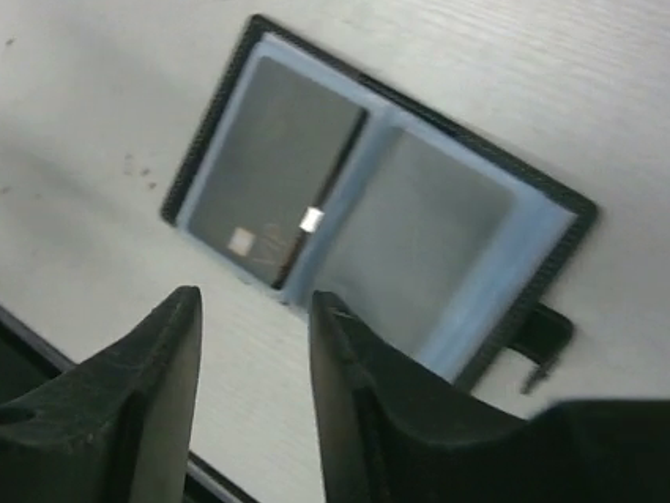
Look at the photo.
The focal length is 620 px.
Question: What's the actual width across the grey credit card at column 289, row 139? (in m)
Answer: 0.052 m

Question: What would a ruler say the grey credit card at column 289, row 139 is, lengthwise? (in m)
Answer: 0.087 m

